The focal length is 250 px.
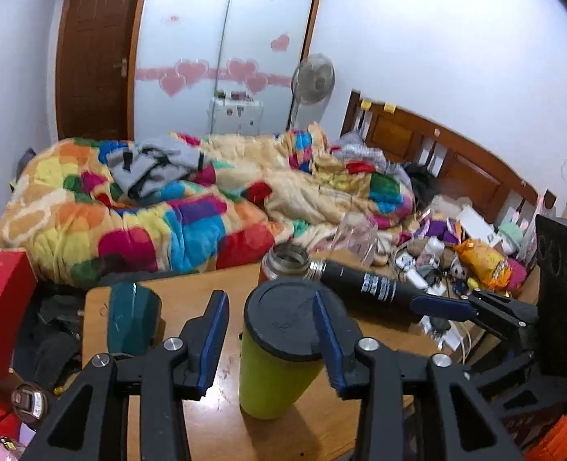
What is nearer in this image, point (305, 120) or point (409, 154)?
point (409, 154)

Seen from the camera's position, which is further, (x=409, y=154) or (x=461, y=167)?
(x=409, y=154)

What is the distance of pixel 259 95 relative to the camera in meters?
2.090

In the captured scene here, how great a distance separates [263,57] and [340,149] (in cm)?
154.3

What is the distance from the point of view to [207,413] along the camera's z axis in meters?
0.220

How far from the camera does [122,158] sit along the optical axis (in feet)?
2.317

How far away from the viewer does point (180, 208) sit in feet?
1.937

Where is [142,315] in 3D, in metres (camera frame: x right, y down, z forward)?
(-0.164, 0.100, 0.250)

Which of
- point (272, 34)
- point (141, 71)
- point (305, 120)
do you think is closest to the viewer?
point (141, 71)

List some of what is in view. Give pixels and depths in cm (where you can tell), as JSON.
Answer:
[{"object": "wooden table", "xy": [207, 452]}, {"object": "dark teal cup", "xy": [131, 321], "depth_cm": 23.6}, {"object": "bed", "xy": [190, 214], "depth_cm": 58.4}, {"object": "lime-green cup", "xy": [276, 374], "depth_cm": 13.9}]

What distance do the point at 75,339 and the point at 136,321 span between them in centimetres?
29.7

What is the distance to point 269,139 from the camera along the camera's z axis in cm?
121.0

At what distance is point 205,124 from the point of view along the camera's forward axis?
2.038m

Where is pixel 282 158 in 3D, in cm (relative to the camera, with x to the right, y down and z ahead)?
(-0.5, -32.4, 110.7)

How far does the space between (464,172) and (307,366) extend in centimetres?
136.9

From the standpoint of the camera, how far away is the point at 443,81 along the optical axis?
1023 mm

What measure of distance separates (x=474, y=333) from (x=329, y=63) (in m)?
1.961

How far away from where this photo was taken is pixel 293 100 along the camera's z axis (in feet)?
7.071
